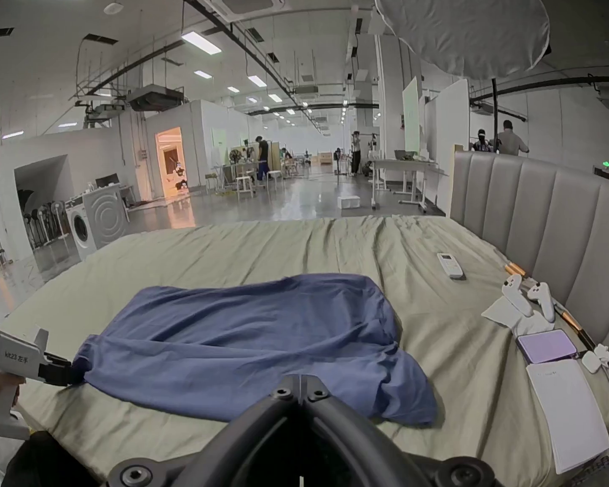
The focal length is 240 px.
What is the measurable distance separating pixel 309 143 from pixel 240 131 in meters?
2.256

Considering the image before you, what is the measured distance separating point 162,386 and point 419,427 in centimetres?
38.5

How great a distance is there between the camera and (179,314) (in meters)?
0.467

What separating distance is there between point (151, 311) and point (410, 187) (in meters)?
5.212

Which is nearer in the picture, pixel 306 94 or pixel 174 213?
pixel 174 213

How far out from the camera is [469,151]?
875mm

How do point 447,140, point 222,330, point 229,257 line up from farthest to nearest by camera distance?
point 447,140
point 229,257
point 222,330

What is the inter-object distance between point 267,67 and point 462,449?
28.088 ft

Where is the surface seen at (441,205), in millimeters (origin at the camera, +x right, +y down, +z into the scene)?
(1950, -590, 3079)

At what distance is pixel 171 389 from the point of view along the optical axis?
0.285m

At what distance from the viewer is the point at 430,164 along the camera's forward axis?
3.061 m

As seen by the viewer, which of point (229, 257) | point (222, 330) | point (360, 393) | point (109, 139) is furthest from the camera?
point (109, 139)

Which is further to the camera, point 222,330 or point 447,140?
point 447,140

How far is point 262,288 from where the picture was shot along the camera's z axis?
1.755 ft

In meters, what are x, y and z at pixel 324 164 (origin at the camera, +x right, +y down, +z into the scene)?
(0.602, -2.364, 6.959)

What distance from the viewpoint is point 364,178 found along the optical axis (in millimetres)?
6282

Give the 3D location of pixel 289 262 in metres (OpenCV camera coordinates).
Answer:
(-0.043, 0.056, 0.704)

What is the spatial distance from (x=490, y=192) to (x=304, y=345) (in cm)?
87.0

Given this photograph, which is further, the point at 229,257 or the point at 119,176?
the point at 119,176

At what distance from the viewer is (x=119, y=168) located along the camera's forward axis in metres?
5.709

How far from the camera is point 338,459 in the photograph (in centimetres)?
5.4

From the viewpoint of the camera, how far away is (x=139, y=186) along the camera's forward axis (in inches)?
242.11

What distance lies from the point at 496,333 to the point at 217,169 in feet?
23.502
